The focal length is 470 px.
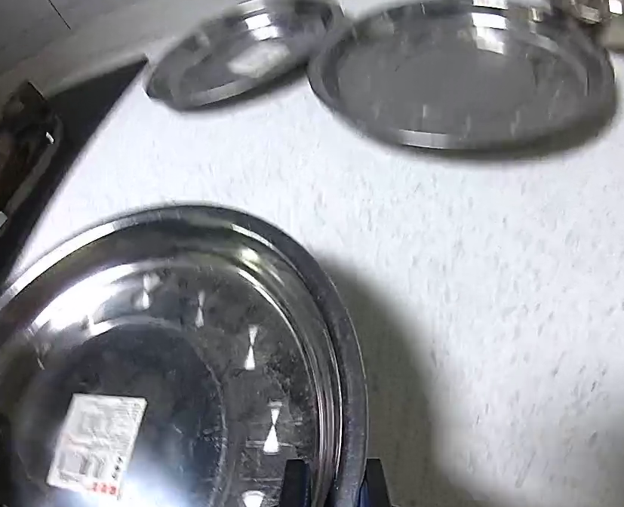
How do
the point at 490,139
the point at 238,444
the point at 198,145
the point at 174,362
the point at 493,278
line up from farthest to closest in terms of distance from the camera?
the point at 198,145 > the point at 490,139 > the point at 493,278 > the point at 174,362 > the point at 238,444

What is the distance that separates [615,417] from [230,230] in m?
0.16

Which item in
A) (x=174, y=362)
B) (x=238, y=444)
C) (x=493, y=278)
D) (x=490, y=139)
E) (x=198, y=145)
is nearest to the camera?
(x=238, y=444)

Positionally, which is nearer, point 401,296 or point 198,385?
point 198,385

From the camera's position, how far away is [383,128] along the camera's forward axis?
0.25 metres

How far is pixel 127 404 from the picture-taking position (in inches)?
6.14

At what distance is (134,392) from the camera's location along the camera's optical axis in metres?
0.16

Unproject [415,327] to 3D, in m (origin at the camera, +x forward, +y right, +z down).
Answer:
(0.186, 0.042, 0.029)

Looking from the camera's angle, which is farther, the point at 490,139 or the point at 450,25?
the point at 450,25

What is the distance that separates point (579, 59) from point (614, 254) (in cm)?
15.2

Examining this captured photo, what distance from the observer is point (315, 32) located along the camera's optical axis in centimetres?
36.2

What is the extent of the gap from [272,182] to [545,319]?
0.16 m

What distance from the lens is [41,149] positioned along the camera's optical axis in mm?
402

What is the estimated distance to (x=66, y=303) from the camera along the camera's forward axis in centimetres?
19.9

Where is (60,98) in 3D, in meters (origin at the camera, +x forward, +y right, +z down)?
(0.496, -0.302, -0.208)

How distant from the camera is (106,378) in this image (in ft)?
0.55

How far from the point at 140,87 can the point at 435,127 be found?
11.94 inches

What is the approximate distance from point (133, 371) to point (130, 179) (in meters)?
0.19

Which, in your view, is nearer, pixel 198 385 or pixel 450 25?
pixel 198 385

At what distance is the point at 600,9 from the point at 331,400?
334 millimetres

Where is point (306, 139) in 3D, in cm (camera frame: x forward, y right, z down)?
(27.8, -0.3, -7.0)

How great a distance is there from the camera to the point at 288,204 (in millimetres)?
248

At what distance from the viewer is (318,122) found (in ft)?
0.94
